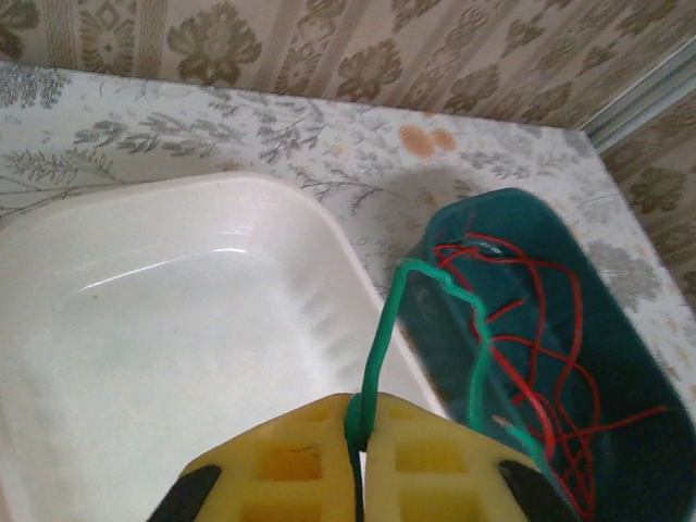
Query: Would a move to the left bring the gripper in line with the white rectangular plastic tray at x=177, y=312?
Result: yes
Query: How do I reposition the tool tip sideways and up or down so it's aimed at the teal bin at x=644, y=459? Answer in a sentence.
Result: Jog 8.5 inches to the right and 7.8 inches down.
Query: Tell me how much farther the gripper must advance to line up with the white rectangular plastic tray. Tell me briefly.
Result: Roughly 5.1 inches.
